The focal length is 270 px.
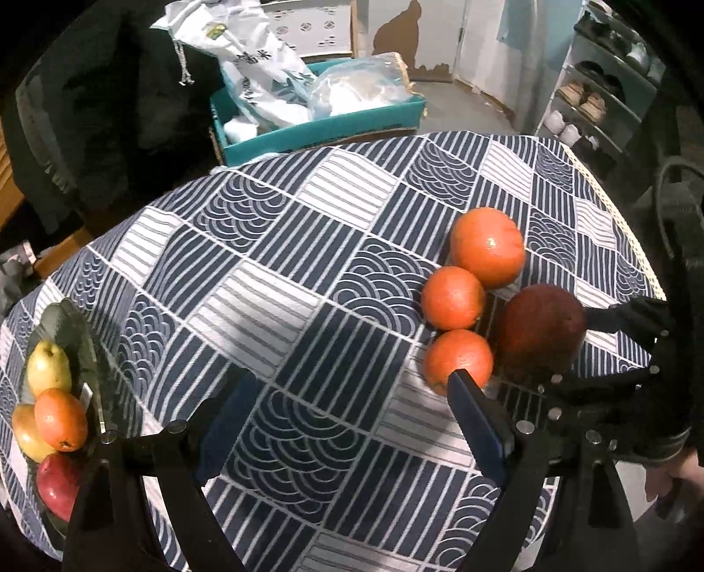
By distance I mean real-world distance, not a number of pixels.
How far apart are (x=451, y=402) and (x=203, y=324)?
0.532 ft

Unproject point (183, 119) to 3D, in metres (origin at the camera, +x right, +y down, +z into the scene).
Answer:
(-0.307, -0.327, 0.345)

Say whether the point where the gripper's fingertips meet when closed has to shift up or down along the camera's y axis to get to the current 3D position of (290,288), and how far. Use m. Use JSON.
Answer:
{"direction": "up", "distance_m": 0.041}

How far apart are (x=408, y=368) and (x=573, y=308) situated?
0.122 metres

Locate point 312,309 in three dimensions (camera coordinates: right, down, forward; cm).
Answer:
(-2.7, 0.9, 19.5)

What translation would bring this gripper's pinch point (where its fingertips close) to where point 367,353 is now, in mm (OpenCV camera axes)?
(12, 5, 54)

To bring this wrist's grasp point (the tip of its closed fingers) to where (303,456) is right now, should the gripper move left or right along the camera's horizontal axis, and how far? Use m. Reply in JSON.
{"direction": "left", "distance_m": 0.029}

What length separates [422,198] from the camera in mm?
247

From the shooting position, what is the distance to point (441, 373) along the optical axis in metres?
0.149

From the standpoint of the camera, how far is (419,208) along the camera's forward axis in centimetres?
24.3

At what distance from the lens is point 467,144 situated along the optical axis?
0.885ft

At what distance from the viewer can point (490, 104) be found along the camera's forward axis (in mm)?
1153

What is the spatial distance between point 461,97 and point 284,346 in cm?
169.5

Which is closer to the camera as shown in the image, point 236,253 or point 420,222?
point 236,253

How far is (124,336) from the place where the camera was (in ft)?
0.551

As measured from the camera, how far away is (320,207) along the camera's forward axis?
0.766 ft

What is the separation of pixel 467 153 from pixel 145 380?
388 millimetres

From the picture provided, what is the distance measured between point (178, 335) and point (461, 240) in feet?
0.706

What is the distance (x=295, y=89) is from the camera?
13.37 inches

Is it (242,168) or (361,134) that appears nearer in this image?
(242,168)

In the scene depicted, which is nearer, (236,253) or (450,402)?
(450,402)

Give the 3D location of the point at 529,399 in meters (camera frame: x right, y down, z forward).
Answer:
(0.139, 0.080, 0.165)

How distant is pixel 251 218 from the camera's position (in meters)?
0.222

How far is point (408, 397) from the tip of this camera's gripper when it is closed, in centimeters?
6.6

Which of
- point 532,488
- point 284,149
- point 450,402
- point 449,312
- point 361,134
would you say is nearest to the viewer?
point 532,488

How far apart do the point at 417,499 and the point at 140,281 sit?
0.272m

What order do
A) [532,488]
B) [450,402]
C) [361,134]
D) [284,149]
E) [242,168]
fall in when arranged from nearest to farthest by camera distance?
[532,488] → [450,402] → [242,168] → [284,149] → [361,134]
